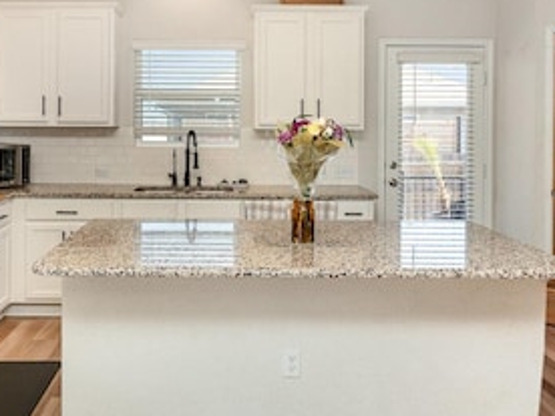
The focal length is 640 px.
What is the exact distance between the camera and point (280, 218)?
3.71 meters

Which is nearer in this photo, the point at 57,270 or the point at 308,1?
the point at 57,270

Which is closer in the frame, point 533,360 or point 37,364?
point 533,360

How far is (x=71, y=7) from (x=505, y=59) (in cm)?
353

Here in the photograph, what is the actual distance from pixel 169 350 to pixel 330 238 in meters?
0.85

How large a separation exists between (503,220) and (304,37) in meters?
2.22

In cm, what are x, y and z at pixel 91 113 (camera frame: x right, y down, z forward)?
(-146, -74, 485)

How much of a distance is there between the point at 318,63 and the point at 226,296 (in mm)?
2760

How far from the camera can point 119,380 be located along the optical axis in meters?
2.70

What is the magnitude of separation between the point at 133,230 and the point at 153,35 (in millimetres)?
2666

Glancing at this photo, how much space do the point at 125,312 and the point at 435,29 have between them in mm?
3866

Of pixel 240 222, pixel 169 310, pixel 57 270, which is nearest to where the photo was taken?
pixel 57 270

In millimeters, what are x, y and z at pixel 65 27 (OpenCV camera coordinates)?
(-1661, -1413, 4736)

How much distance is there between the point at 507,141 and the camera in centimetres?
526

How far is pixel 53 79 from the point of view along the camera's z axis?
15.7ft

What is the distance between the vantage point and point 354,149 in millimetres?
5402

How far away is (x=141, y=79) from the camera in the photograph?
5.21 m

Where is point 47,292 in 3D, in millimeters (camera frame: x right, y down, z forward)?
(-1692, 607, 4667)

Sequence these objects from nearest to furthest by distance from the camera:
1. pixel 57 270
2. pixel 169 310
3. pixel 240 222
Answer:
pixel 57 270
pixel 169 310
pixel 240 222

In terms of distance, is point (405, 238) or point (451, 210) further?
point (451, 210)

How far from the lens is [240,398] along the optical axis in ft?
9.08

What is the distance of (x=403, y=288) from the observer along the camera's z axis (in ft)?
9.05

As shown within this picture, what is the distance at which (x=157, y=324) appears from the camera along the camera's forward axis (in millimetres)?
2688
